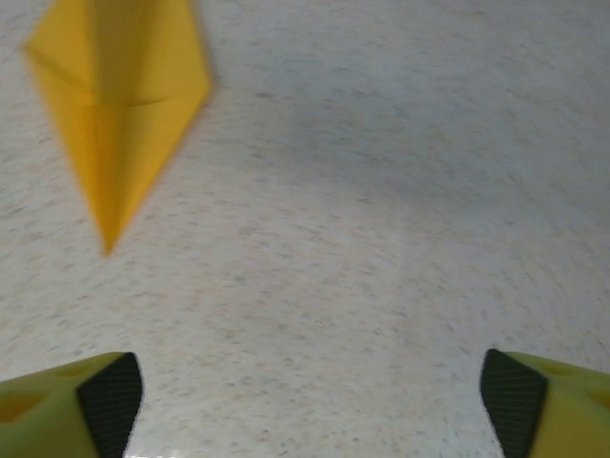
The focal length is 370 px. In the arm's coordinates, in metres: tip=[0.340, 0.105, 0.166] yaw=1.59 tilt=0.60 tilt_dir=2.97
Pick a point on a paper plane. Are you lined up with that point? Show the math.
Paper plane: at (115, 106)
Going straight down, the gripper lands at: (280, 316)
Error right in the image ≈ -0.109 m
Error up in the image ≈ 0.138 m
Image right, in the arm's axes = (cos(yaw), sin(yaw)) = (cos(1.59), sin(1.59)) = (-0.019, 1.000)
Image up, in the arm's axes = (-sin(yaw), cos(yaw)) = (-1.000, -0.019)
Move = error right × image right + error up × image up = -0.109 × (-0.019, 1.000) + 0.138 × (-1.000, -0.019) = (-0.136, -0.112) m
Target = tip + move = (0.340, 0.105) + (-0.136, -0.112) = (0.204, -0.007) m
Length of the move = √((-0.136)² + (-0.112)²) = 0.176 m
Lined up (within 0.02 m)? 0.176 ≥ 0.02, so no
